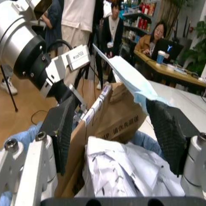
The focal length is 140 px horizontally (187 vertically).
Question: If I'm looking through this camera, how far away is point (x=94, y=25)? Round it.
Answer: About 52 in.

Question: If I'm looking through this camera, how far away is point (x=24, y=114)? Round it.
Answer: About 64 in.

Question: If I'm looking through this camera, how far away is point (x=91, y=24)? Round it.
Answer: About 49 in.

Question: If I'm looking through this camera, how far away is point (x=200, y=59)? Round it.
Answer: About 95 in.

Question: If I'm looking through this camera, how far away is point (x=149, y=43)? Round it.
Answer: About 93 in.

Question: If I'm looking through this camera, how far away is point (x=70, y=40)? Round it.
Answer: About 50 in.

